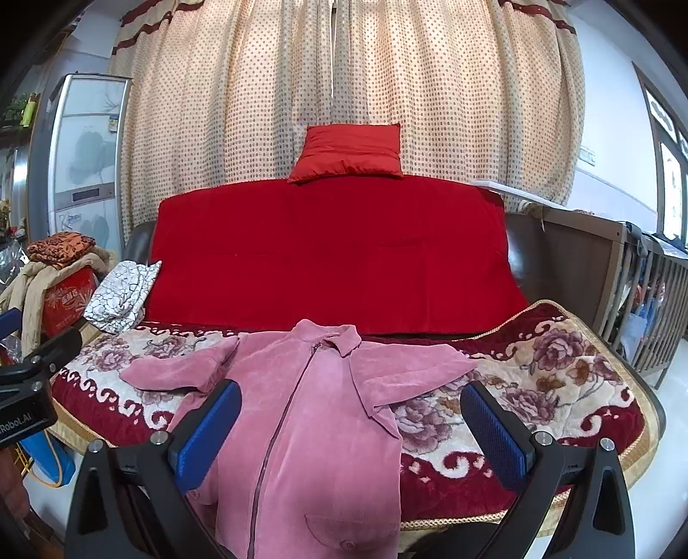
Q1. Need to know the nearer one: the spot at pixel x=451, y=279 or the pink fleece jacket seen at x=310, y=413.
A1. The nearer one is the pink fleece jacket seen at x=310, y=413.

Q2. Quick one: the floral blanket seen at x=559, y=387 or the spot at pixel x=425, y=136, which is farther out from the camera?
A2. That's the spot at pixel x=425, y=136.

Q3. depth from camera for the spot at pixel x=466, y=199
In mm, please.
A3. Looks like 792 mm.

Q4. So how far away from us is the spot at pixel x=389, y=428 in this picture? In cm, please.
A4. Looks like 38 cm.

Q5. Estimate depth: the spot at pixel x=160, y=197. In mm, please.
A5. Estimated at 1031 mm.

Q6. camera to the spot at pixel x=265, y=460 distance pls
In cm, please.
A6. I'd estimate 31 cm.

